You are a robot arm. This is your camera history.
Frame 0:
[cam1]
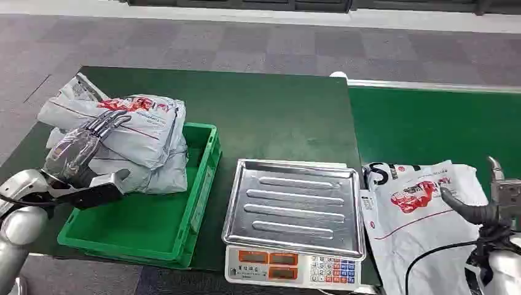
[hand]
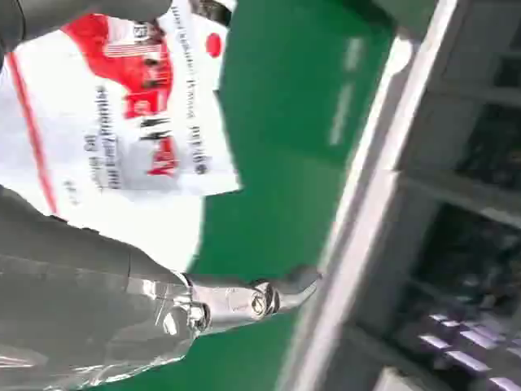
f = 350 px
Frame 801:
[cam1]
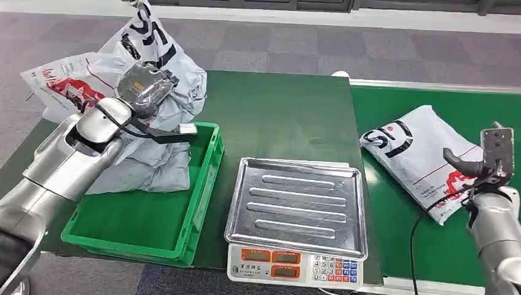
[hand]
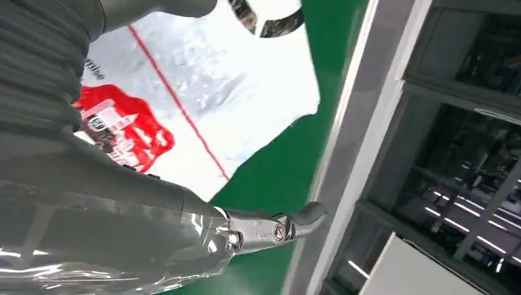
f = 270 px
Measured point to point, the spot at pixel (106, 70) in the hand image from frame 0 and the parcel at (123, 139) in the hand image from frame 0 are 4.3 cm apart.
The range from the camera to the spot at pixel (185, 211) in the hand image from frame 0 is 31.2 cm.
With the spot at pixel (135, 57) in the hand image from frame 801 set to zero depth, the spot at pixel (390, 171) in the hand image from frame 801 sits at 254.5 cm.
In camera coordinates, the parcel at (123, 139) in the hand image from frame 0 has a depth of 21.5 cm.
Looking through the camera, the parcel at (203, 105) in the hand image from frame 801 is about 32.4 cm away.
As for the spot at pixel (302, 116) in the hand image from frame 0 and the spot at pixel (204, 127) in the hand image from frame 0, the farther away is the spot at pixel (302, 116) in the hand image from frame 0.
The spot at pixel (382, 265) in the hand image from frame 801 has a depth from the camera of 270.5 cm.
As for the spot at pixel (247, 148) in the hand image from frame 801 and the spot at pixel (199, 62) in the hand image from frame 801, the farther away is the spot at pixel (247, 148) in the hand image from frame 801.
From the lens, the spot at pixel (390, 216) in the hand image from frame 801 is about 277.8 cm away.
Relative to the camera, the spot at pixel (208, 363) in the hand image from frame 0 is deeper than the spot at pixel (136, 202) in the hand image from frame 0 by 19.0 cm.
